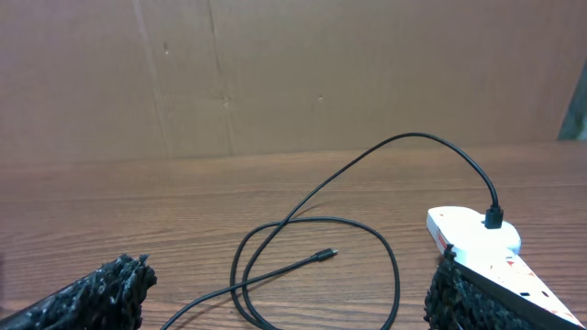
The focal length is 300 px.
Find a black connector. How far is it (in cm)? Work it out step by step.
Location: (493, 214)
Opposite edges: (492, 228), (496, 206)
Size in pixels = sqrt((496 - 492)^2 + (228 - 206)^2) = 22 px
Physical size ≈ 2.2 cm
Distance = focal length * physical size / size in pixels = 300 * 2.2 / 22 = 30.0 cm
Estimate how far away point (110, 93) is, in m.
0.615
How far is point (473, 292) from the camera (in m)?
0.075
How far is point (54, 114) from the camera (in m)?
0.640
